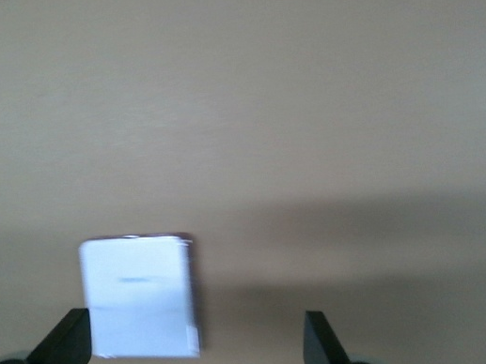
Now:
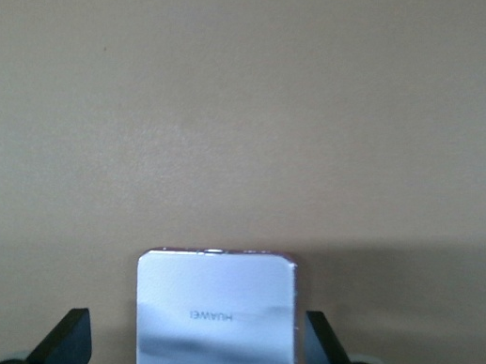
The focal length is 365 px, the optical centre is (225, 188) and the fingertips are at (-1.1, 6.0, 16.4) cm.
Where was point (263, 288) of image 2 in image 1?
[165, 259]
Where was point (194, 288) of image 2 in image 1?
[119, 263]
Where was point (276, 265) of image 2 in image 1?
[172, 243]
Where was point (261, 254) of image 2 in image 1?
[162, 236]
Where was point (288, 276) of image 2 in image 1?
[180, 249]
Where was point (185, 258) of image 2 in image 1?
[111, 243]
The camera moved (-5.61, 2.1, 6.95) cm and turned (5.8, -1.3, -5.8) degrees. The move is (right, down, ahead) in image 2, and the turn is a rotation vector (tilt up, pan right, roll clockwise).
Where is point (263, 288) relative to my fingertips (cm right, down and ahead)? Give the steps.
In image 1: (165, 259)
Lens distortion: small
Without the rotation = (165, 259) rotated by (-5.8, 1.3, 5.8) degrees = (163, 292)
Shift in x = 163 - 263 = -100 px
Pixels from centre = 163 - 225 = -62 px
Depth = (focal length · move right - pixels from centre · move ahead) / shift = (365 · (-5.61) - (-62) · 6.95) / (-100) = (-2047.65 - (-430.9)) / (-100) = -1616.75 / (-100) = 16.2 cm
Right of the camera = (x - centre x) · depth / focal length = (263 - 225) · 16.2 / 365 = 1.7 cm
Down from the camera = (y - centre y) · depth / focal length = (288 - 188) · 16.2 / 365 = 4.4 cm
From the fingertips = (right, down, depth) - fingertips = (1.7, 4.4, 16.2) - (-1.1, 6.0, 16.4) = (2.8, -1.6, -0.2) cm
Between the fingers? maybe
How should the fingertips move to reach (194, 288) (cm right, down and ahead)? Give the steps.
In image 1: (119, 263)
Lens distortion: small
Without the rotation = (119, 263) rotated by (-5.8, 1.3, 5.8) degrees = (116, 291)
Shift in x = 116 - 194 = -78 px
Pixels from centre = 116 - 225 = -109 px
Depth = (focal length · move right - pixels from centre · move ahead) / shift = (365 · (-5.61) - (-109) · 6.95) / (-78) = (-2047.65 - (-757.55)) / (-78) = -1290.1 / (-78) = 16.5 cm
Right of the camera = (x - centre x) · depth / focal length = (194 - 225) · 16.5 / 365 = -1.4 cm
Down from the camera = (y - centre y) · depth / focal length = (288 - 188) · 16.5 / 365 = 4.5 cm
From the fingertips = (right, down, depth) - fingertips = (-1.4, 4.5, 16.5) - (-1.1, 6.0, 16.4) = (-0.3, -1.5, 0.1) cm
Between the fingers? maybe
